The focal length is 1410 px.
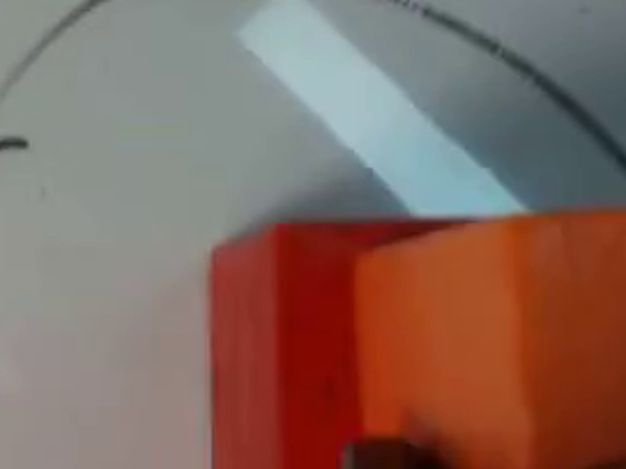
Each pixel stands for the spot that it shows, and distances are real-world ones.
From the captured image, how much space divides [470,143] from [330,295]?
63mm

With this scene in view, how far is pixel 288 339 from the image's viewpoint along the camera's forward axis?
148 mm

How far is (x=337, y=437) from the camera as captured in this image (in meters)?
0.147

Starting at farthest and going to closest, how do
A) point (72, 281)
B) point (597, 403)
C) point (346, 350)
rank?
point (72, 281) → point (346, 350) → point (597, 403)

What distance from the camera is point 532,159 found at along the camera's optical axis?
0.206 m

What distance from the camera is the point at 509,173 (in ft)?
0.674

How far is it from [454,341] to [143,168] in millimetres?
91

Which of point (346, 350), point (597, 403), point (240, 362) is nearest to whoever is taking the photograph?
point (597, 403)

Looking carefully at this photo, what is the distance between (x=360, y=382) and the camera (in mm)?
148

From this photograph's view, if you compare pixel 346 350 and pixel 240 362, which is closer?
pixel 346 350

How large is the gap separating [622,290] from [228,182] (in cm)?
10.4

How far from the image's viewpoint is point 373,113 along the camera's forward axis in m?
0.202

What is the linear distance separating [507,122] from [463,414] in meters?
0.099

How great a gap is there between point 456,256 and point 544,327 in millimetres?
14

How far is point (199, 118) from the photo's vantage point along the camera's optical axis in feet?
0.650

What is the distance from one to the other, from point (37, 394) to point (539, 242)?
109 mm

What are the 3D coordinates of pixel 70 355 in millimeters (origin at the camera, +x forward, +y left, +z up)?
(194, 33, -16)

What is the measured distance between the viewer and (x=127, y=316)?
7.68 inches

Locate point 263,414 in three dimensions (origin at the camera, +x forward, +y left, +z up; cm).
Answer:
(15.5, 0.5, -2.0)

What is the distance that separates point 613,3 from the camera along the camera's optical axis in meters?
0.210

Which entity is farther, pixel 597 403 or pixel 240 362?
pixel 240 362

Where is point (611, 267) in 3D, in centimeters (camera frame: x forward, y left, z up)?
(10.0, -2.1, -0.2)
